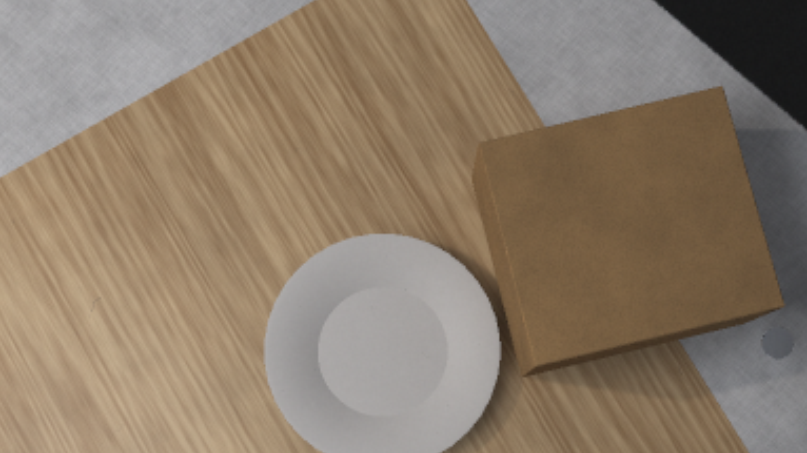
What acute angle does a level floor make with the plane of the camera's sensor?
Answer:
About 12°
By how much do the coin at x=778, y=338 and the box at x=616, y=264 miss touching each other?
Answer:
About 1.5 centimeters
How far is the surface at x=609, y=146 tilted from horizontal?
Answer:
About 0°
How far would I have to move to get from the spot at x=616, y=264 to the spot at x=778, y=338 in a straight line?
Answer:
About 14.8 centimeters
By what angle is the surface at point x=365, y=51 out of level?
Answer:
About 0°
